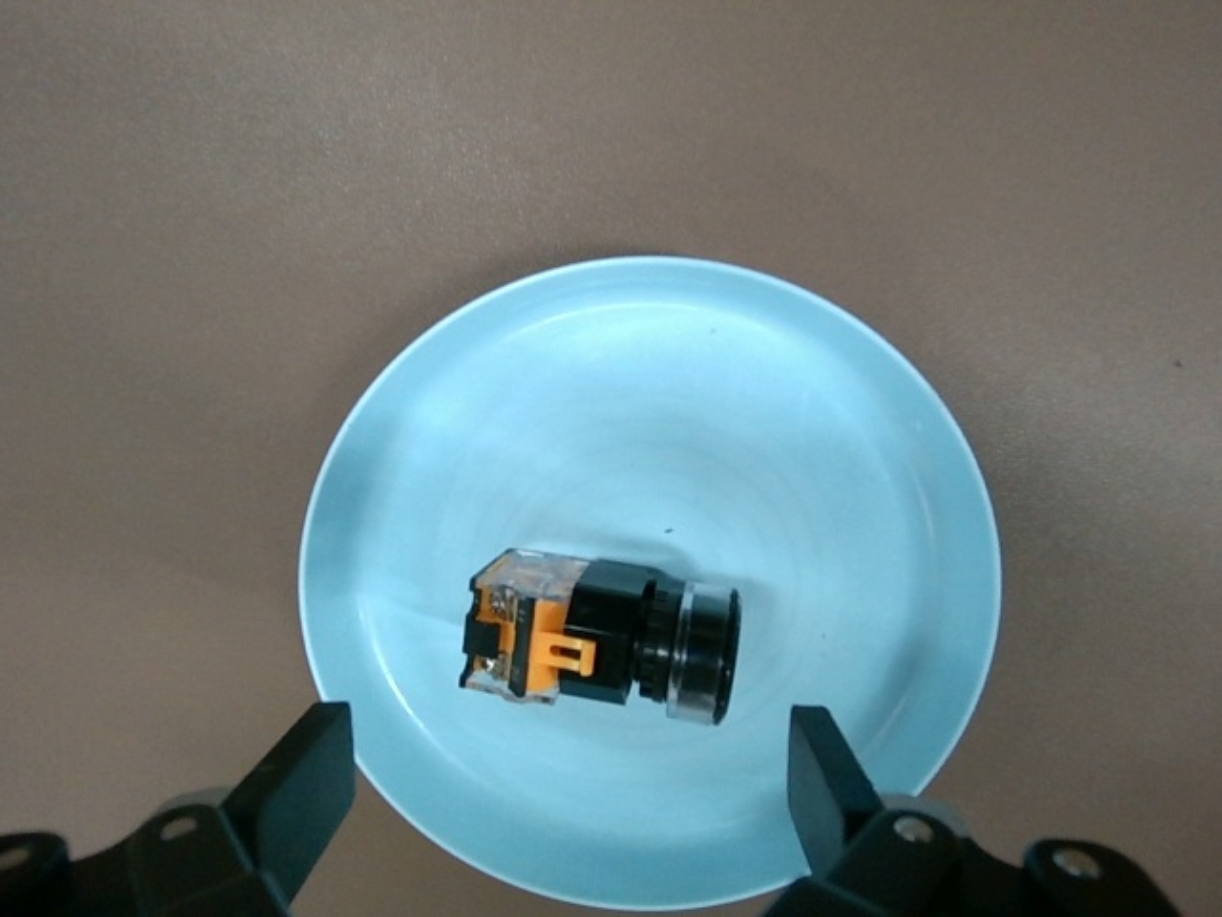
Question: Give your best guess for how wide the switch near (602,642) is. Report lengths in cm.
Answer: around 3.6 centimetres

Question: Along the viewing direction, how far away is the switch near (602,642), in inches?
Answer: around 7.1 inches

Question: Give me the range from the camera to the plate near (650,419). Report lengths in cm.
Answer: around 20.2 centimetres

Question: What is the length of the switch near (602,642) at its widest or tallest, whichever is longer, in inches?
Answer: around 2.6 inches

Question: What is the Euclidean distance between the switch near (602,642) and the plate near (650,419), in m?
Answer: around 0.061 metres

